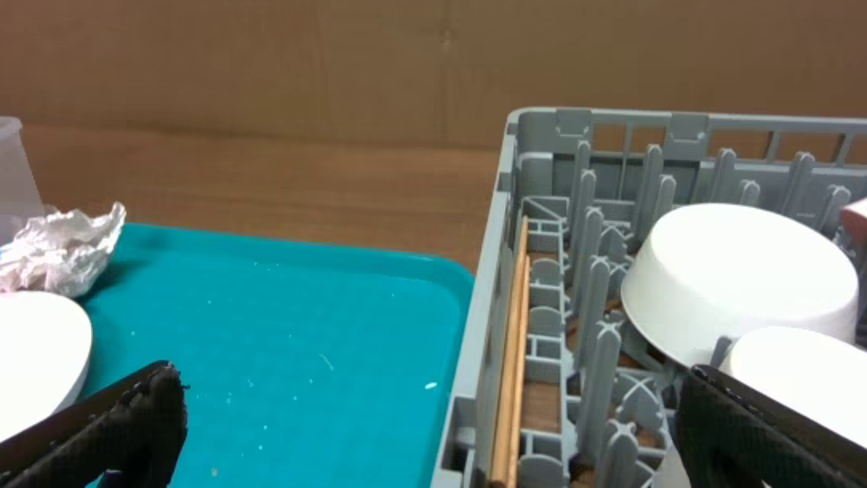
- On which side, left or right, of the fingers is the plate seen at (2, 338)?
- Left, judging by the image.
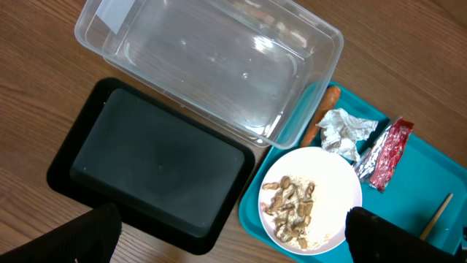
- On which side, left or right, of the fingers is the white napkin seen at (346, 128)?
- Right, judging by the image.
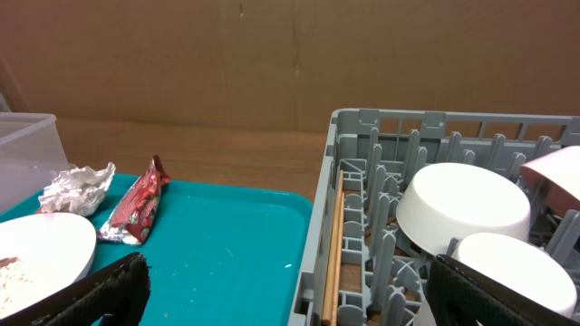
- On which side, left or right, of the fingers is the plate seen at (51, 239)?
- Left, judging by the image.
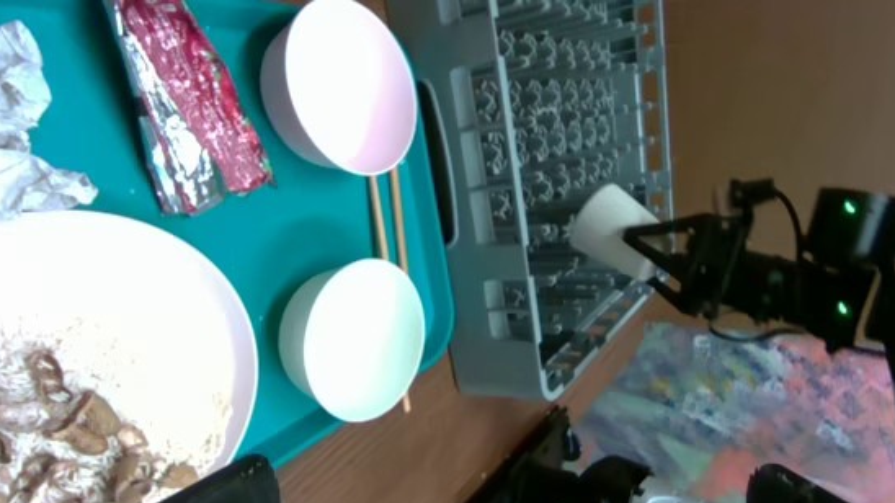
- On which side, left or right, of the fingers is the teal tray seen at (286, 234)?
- Left, judging by the image.
